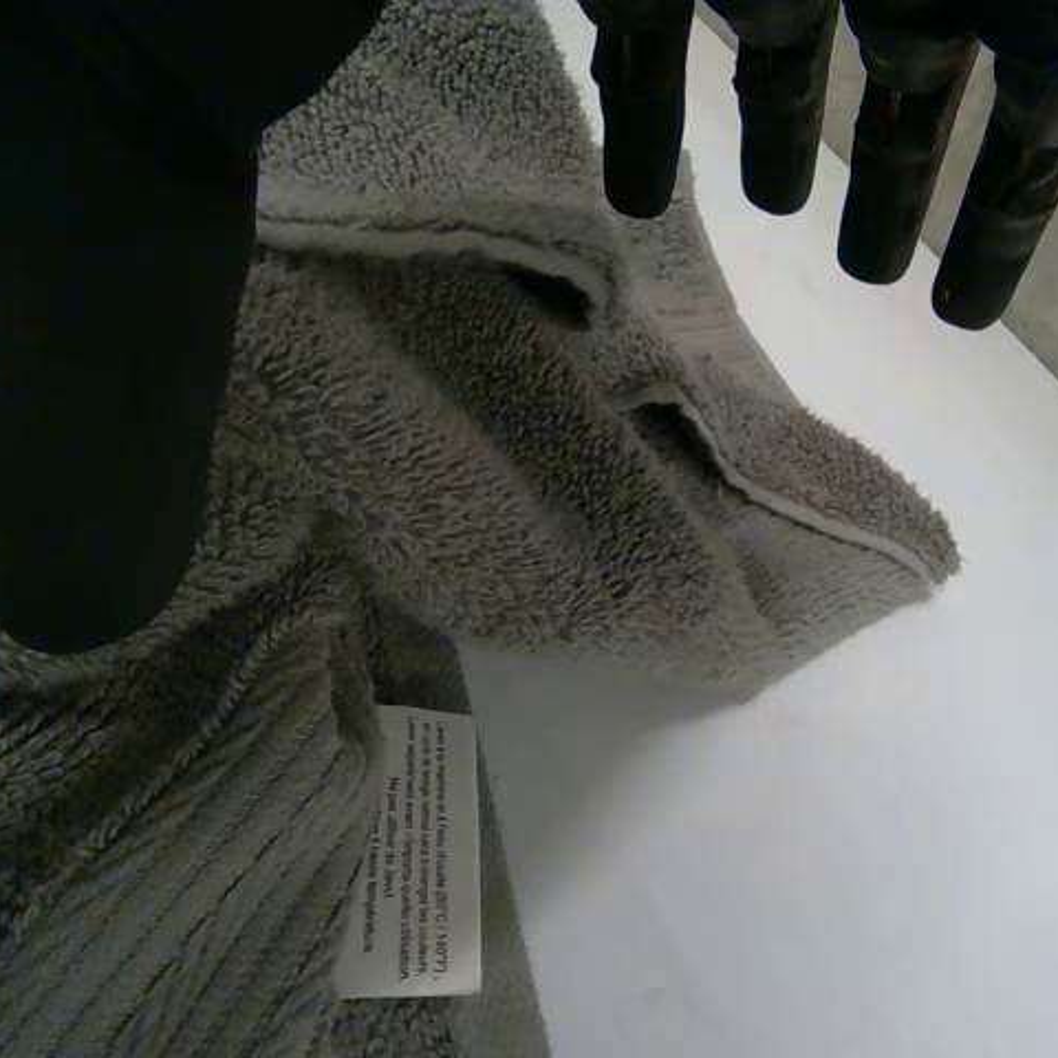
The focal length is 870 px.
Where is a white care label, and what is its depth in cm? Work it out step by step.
Location: (426, 847)
Edge pixels: (408, 708), (408, 997)
Size in pixels = 997 − 708 = 289 px
True size ≈ 4.8 cm
Distance = focal length × true size ÷ size in pixels = 870 × 4.8 ÷ 289 = 14.4 cm
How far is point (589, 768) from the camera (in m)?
0.180
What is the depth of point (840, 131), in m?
0.660
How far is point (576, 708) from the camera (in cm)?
18.7
